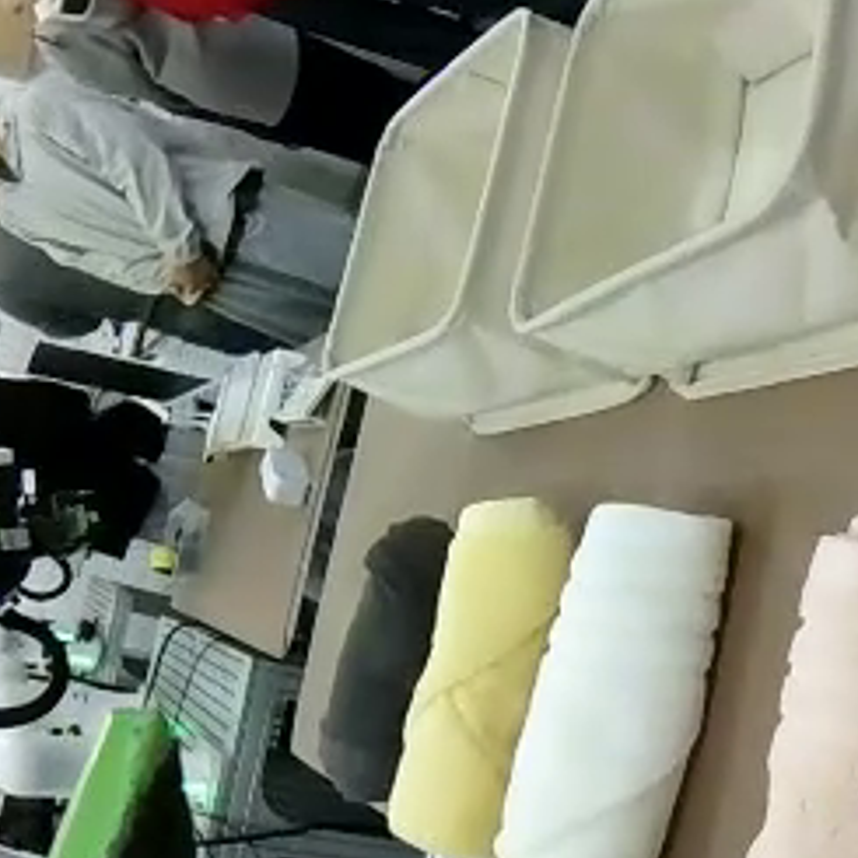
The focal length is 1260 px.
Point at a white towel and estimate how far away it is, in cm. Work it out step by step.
Pixel: (611, 730)
Edges: (538, 691), (696, 736)
Size in pixels = √((696 - 538)² + (736 - 691)²) = 164 px
Real size ≈ 8.2 cm
Depth = focal length · real size / size in pixels = 1260 · 8.2 / 164 = 63.0 cm
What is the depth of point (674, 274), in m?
0.548
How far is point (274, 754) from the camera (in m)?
2.119
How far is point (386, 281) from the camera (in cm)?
99.0
